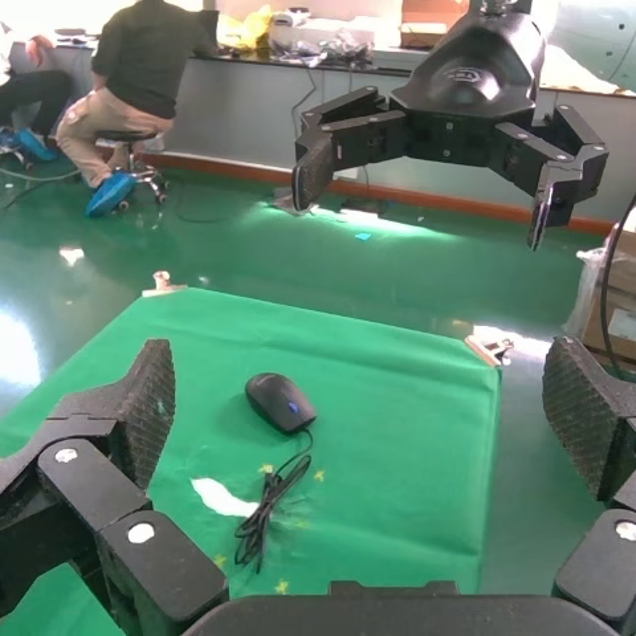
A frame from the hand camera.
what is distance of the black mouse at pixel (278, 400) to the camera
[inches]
27.7 inches
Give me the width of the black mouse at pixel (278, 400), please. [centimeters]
5.6 centimeters
